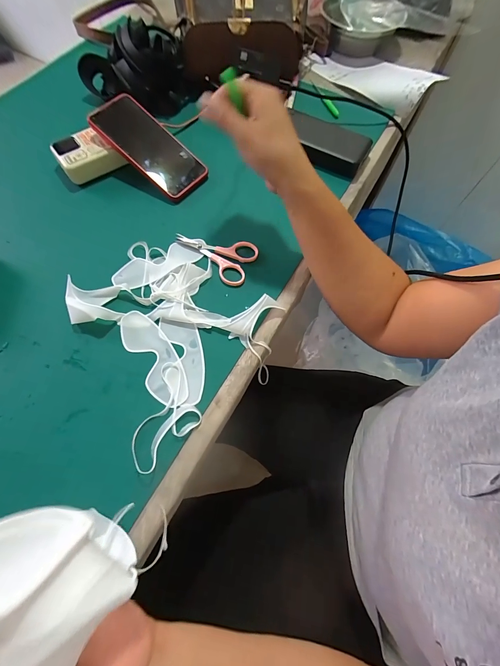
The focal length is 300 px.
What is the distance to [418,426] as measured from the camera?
0.856ft

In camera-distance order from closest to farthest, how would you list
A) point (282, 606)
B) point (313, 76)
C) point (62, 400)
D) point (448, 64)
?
point (62, 400) < point (282, 606) < point (313, 76) < point (448, 64)

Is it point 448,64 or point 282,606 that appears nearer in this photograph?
point 282,606

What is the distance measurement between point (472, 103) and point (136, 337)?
1.078 m

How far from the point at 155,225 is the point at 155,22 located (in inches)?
21.55

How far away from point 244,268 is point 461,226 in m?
1.084

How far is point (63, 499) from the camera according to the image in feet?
0.922

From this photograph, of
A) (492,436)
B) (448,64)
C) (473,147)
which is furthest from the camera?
(473,147)

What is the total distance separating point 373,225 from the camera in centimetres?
106.4

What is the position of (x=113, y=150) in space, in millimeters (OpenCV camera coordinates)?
(-196, -261, 433)

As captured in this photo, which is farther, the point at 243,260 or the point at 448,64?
the point at 448,64

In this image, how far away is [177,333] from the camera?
359mm

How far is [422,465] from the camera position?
24.3 centimetres

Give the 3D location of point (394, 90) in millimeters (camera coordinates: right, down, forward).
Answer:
(256, -430, 537)

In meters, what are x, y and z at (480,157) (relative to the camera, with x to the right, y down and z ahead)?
(0.739, -0.563, 0.967)

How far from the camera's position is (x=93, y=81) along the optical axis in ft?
1.730

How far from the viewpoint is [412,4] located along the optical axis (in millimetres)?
606

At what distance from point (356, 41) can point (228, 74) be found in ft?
1.564

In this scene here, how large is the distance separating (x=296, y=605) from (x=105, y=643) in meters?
0.287

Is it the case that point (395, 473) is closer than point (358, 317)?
Yes

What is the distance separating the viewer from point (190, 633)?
0.203 m

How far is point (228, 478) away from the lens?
973 mm

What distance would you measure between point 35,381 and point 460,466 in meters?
0.411
